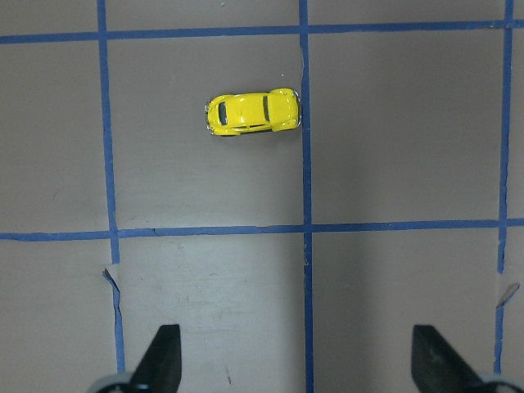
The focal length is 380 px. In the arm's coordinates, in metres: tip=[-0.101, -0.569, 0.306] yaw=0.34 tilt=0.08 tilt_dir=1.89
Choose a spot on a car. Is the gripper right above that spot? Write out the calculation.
Car: pixel (233, 115)
Where the gripper would land: (276, 236)
Error right in the image ≈ -0.046 m
Error up in the image ≈ 0.143 m
Image right, in the arm's axes = (cos(yaw), sin(yaw)) = (cos(0.34), sin(0.34)) = (0.943, 0.333)
Image up, in the arm's axes = (-sin(yaw), cos(yaw)) = (-0.333, 0.943)
Move = error right × image right + error up × image up = -0.046 × (0.943, 0.333) + 0.143 × (-0.333, 0.943) = (-0.091, 0.120) m
Goal = tip + move = (-0.101, -0.569) + (-0.091, 0.120) = (-0.192, -0.449) m
Length of the move = √((-0.091)² + 0.120²) = 0.151 m
Lined up (within 0.02 m)? 0.151 ≥ 0.02, so no
